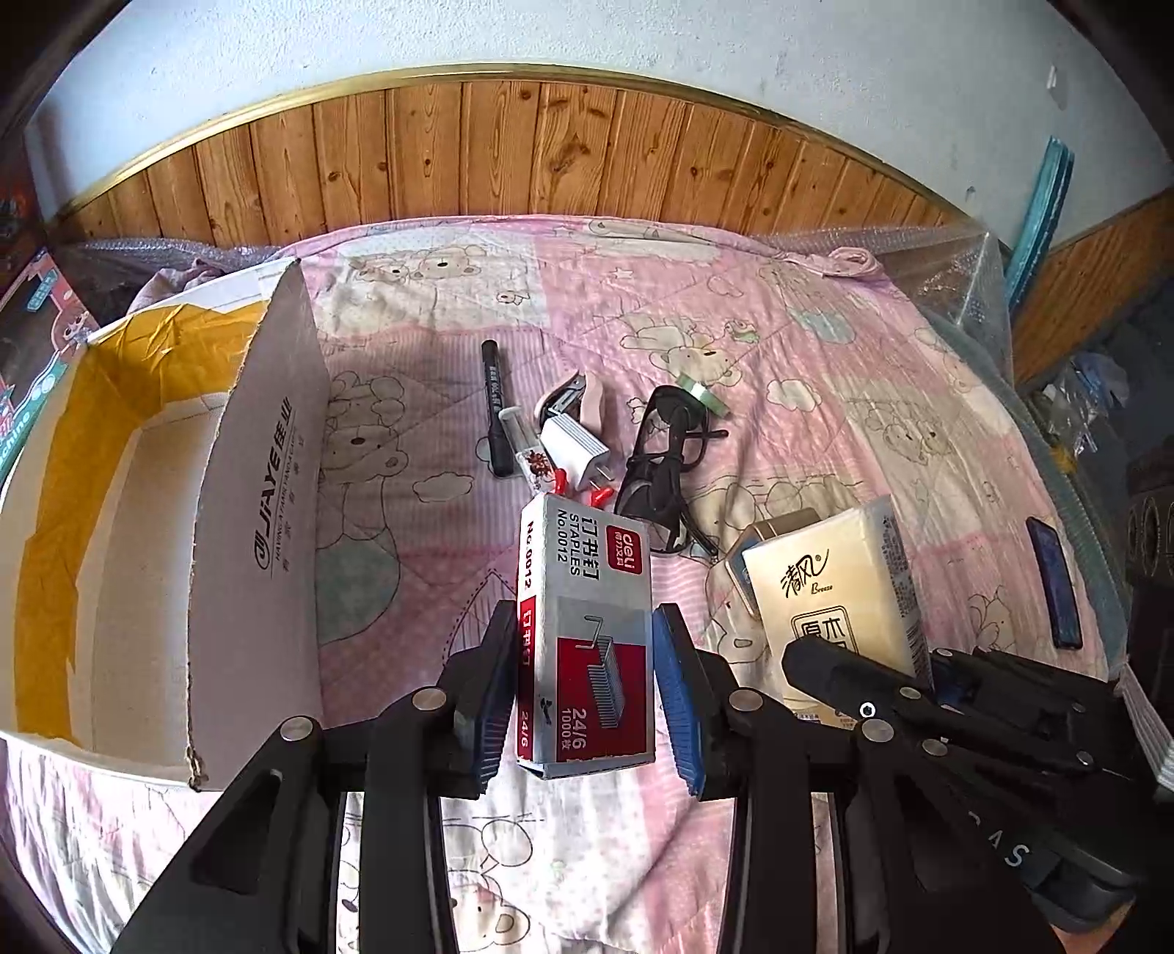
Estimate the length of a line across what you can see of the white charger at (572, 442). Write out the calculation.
Physical size ≈ 4.6 cm
Edge pixels: (555, 415), (592, 474)
Size in pixels = √((592 - 555)² + (474 - 415)²) = 70 px
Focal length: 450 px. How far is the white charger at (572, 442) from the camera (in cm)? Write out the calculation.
Depth = focal length × physical size / size in pixels = 450 × 4.6 / 70 = 29.6 cm
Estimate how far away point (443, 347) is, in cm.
35.9
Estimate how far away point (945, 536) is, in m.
0.317
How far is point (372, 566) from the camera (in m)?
0.245
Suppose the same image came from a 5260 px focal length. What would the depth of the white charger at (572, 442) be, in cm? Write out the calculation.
Depth = focal length × physical size / size in pixels = 5260 × 4.6 / 70 = 345.7 cm
